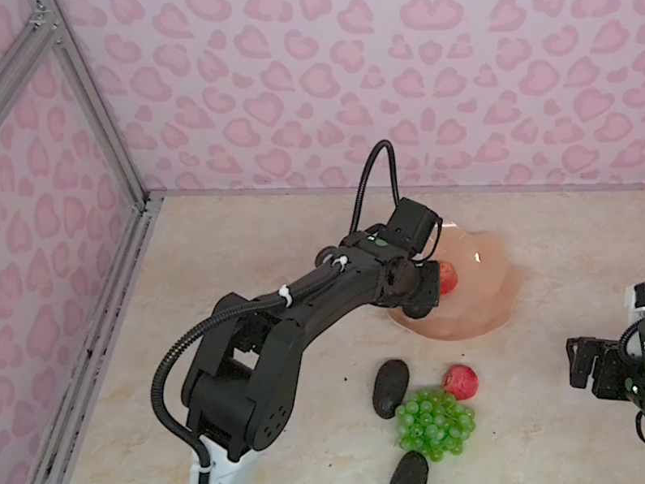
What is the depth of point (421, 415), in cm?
86.7
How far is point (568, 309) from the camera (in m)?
1.061
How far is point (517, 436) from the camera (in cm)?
90.7
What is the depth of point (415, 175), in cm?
124.6
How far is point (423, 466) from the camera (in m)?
0.852
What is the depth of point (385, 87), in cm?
109.1
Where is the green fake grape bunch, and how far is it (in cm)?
(432, 423), 86.0 cm
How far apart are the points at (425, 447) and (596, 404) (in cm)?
28.0
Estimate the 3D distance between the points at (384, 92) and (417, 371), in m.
0.495
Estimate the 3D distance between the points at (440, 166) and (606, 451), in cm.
61.4
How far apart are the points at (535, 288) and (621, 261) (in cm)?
18.1
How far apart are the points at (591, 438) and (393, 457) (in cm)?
29.6
